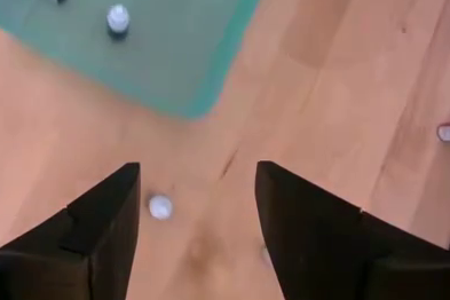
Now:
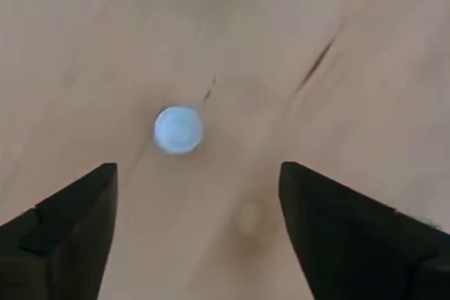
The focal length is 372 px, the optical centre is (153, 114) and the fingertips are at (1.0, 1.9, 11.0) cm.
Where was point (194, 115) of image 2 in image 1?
[167, 198]
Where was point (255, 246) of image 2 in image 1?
[202, 267]
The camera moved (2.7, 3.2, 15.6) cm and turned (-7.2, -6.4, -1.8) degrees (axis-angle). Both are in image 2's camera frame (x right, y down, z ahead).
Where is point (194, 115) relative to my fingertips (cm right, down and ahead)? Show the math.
Match in image 1: (167, 198)
Lens distortion: small
With the camera's turn undone = (167, 198) rotated by (7.2, 6.4, 1.8) degrees = (206, 152)
Parallax in y = 152 − 115 = 37 px
Pixels from centre = 152 − 114 = 38 px
Depth = (focal length × move down − pixels from centre × move ahead) / parallax = (372 × 3.2 − 38 × 15.6) / 37 = (1190.4 − 592.8) / 37 = 597.6 / 37 = 16.2 cm
Right of the camera = (x − centre x) × depth / focal length = (194 − 153) × 16.2 / 372 = 1.8 cm
Down from the camera = (y − centre y) × depth / focal length = (115 − 114) × 16.2 / 372 = 0.0 cm
Offset = (right, down, depth) − fingertips = (1.8, 0.0, 16.2) − (1.0, 1.9, 11.0) = (0.8, -1.9, 5.2) cm
Between the fingers? no
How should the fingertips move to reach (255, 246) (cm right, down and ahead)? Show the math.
Match in image 1: (202, 267)
Lens distortion: small, but the point shifts too little to triangulate reliably
Depth ≈ 16.9 cm
Right of the camera = (x − centre x) × depth / focal length = (255 − 153) × 16.9 / 372 = 4.6 cm
Down from the camera = (y − centre y) × depth / focal length = (246 − 114) × 16.9 / 372 = 6.0 cm
Offset = (right, down, depth) − fingertips = (4.6, 6.0, 16.9) − (1.0, 1.9, 11.0) = (3.6, 4.1, 5.9) cm
Between the fingers? no
